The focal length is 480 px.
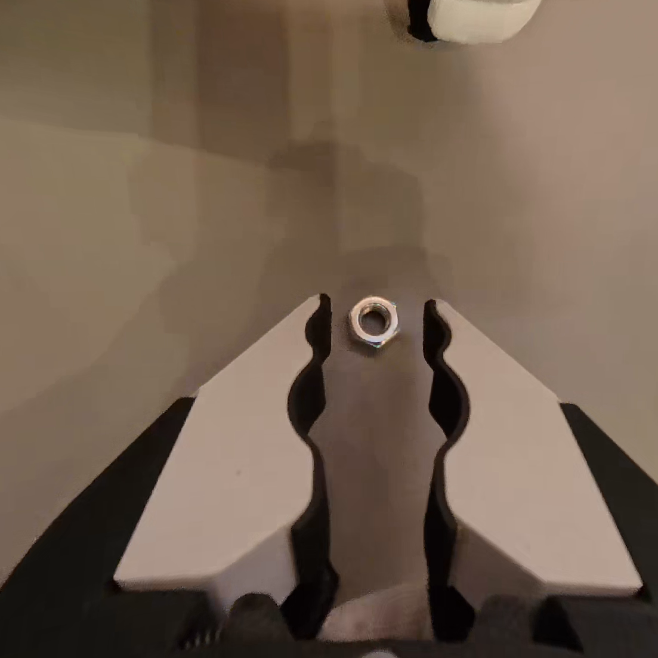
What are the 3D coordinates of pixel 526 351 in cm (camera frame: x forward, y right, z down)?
(16.5, 7.2, 0.8)

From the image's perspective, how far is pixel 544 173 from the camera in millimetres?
180

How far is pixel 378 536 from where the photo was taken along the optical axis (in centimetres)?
15.2

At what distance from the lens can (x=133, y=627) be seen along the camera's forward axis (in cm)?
5.9

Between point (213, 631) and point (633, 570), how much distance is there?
0.188ft

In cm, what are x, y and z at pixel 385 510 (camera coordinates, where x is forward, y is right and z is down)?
(15.3, 2.0, 6.0)

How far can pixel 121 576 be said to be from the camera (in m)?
0.07

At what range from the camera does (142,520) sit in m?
0.07

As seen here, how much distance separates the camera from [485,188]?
0.18 m

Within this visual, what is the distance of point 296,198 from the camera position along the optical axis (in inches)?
7.02

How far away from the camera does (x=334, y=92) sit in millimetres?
188

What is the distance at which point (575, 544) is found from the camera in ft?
0.21

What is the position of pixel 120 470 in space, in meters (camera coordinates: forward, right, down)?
(0.081, -0.033, 0.023)
